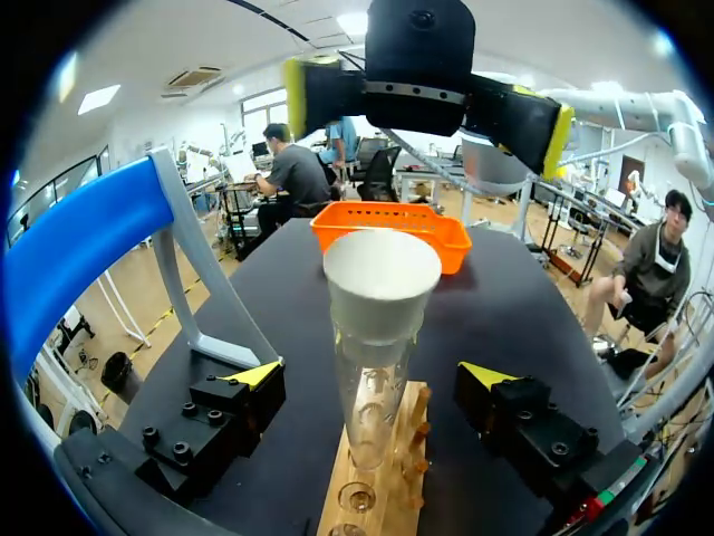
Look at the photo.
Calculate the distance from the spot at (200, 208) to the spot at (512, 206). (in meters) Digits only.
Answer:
5.984
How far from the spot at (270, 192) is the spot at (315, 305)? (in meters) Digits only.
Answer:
1.546
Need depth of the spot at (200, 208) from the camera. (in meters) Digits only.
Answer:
3.664
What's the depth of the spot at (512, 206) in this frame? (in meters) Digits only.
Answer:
3.647
